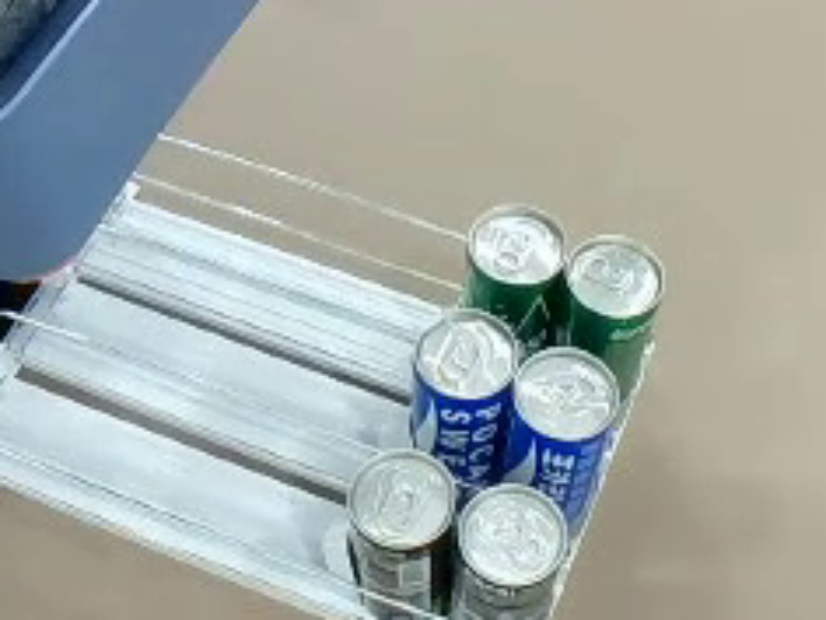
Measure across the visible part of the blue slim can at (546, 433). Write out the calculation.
Physical size ≈ 4.8 cm
Opposite edges: (513, 426), (608, 447)
Size in pixels = √((608 - 513)² + (447 - 426)²) = 97 px
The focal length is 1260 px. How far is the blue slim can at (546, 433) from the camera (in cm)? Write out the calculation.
Distance = focal length × physical size / size in pixels = 1260 × 4.8 / 97 = 62.4 cm
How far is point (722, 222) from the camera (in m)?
0.843
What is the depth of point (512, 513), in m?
0.593
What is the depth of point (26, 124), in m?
0.434
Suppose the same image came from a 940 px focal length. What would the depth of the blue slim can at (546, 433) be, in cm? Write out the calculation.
Distance = focal length × physical size / size in pixels = 940 × 4.8 / 97 = 46.5 cm
